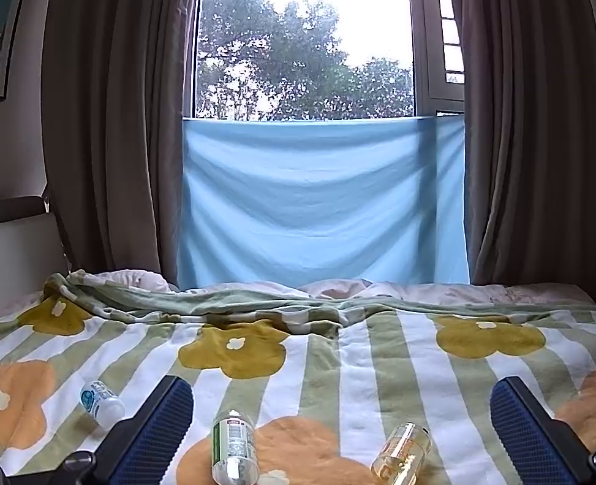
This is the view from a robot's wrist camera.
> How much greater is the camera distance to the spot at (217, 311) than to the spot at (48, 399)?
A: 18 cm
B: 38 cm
B
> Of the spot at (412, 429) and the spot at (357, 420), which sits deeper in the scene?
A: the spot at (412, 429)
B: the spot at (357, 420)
B
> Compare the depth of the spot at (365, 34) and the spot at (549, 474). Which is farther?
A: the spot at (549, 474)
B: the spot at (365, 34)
B
